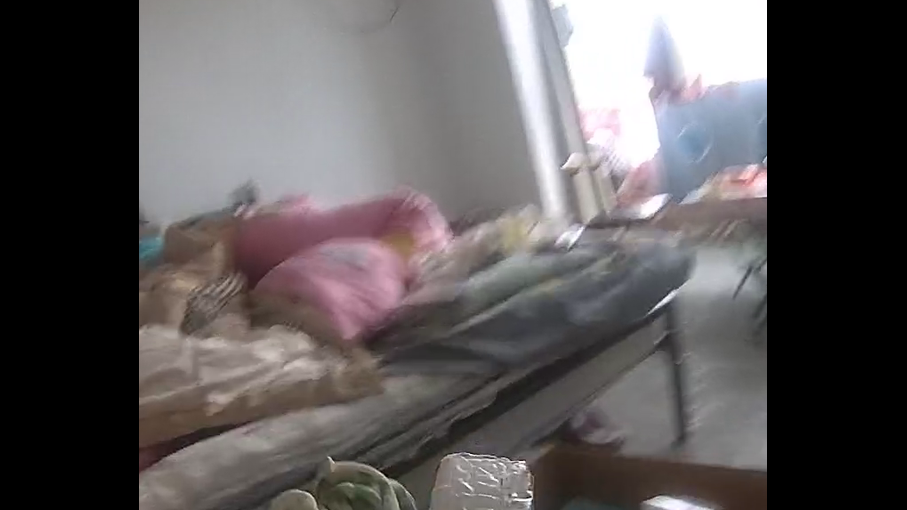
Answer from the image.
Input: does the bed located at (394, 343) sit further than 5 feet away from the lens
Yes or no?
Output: No
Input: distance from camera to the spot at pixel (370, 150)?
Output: 10.9 feet
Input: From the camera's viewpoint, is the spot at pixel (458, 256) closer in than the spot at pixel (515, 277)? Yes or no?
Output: No
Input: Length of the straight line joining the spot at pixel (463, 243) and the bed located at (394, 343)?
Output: 1.5 feet
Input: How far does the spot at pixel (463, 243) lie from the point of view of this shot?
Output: 4.9 feet
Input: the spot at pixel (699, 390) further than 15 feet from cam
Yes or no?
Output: No
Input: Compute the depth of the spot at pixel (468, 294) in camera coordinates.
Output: 3.7 feet
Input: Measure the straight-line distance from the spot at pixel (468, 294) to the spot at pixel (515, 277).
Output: 0.4 feet
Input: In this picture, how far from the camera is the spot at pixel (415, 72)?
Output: 11.6 feet
